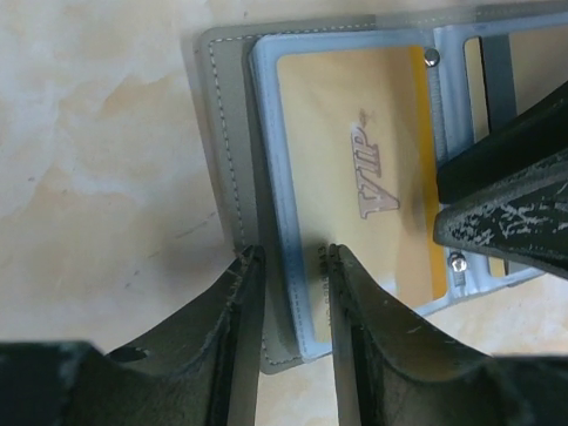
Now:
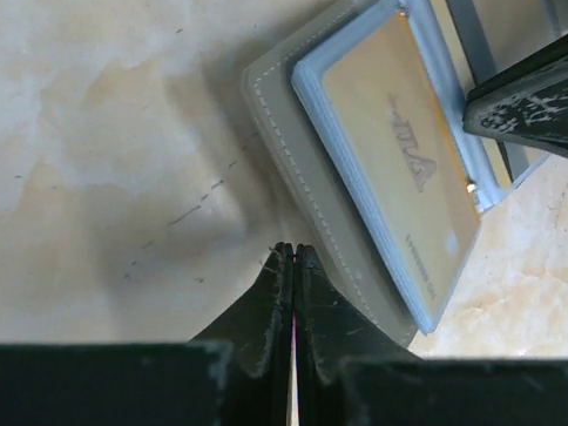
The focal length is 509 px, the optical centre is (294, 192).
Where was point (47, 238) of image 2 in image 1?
[53, 241]
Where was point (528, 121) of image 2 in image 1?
moved
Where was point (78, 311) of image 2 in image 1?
[76, 315]
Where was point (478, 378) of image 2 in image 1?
on the gripper
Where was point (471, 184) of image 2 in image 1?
moved
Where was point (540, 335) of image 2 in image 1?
out of view
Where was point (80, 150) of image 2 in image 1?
[92, 159]
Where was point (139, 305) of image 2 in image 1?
[137, 316]
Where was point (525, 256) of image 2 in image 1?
[564, 307]
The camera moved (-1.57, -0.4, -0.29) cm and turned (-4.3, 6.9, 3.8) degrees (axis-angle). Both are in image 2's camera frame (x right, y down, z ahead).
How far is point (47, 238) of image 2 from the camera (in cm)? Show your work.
Match in image 1: (53, 241)
Lens distortion: small
With the camera's turn undone = (53, 241) rotated by (4.3, -6.9, -3.8) degrees = (-22, 224)
Parallax in x = -22 - 47 = -69 px
Pixels from centre = -22 - 294 = -316 px
Depth = (focal length · move right - pixels from centre · move ahead) / parallax = (509 · (-1.57) - (-316) · (-0.29)) / (-69) = (-799.13 - 91.64) / (-69) = -890.77 / (-69) = 12.9 cm
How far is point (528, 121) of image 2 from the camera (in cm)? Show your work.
Match in image 1: it moved, so can't triangulate
Depth by eye ≈ 17.1 cm
